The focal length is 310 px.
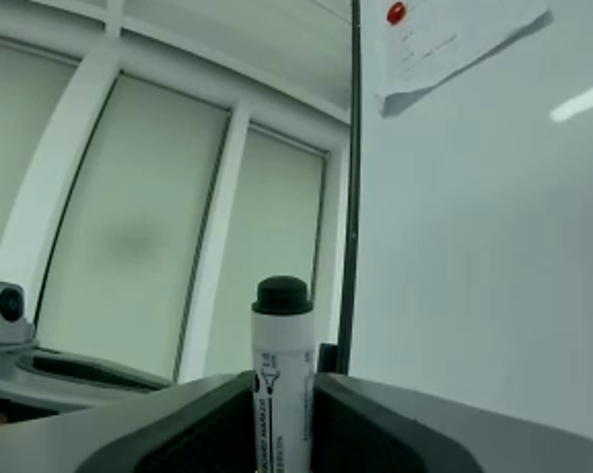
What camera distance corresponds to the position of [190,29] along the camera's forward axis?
1456 mm

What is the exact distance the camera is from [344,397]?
0.088 meters

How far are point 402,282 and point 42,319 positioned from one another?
1.813m

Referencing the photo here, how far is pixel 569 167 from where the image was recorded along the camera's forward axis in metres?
0.129

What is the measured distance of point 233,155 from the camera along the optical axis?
179.8cm

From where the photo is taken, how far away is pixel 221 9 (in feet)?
4.531

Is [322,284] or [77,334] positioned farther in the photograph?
[322,284]

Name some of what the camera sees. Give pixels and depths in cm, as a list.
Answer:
- marker (278,453): 9.2 cm

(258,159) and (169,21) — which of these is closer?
(169,21)

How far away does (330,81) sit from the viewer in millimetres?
1820

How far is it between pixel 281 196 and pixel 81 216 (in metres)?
1.182

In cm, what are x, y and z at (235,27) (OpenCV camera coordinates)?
(-33.1, -115.6, 149.3)

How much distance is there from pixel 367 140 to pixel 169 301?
5.257 feet

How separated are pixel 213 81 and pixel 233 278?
1171 mm

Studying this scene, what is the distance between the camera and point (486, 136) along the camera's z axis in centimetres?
17.7

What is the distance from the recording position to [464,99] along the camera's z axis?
19.6 centimetres

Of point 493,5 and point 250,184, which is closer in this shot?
point 493,5

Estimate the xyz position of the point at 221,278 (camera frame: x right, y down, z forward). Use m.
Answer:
(-0.433, 0.247, 1.767)
